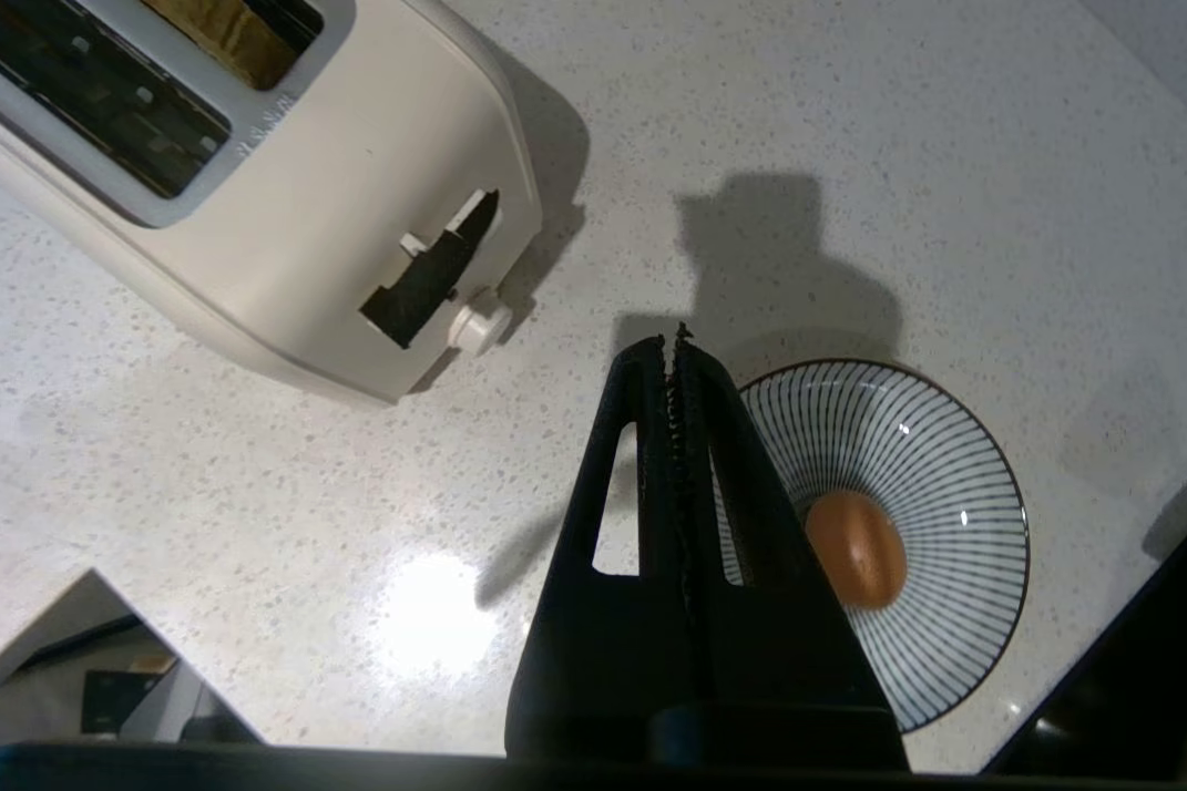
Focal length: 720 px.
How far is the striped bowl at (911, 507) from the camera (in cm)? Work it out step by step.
Actual size ≈ 16.0 cm
Opposite edges: (840, 360), (989, 669)
Size in pixels = √((989 − 840)² + (669 − 360)²) = 343 px
Distance from the camera = focal length × actual size / size in pixels = 720 × 16.0 / 343 = 33.6 cm
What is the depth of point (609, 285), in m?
0.373
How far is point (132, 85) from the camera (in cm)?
19.5
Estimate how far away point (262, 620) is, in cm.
34.0
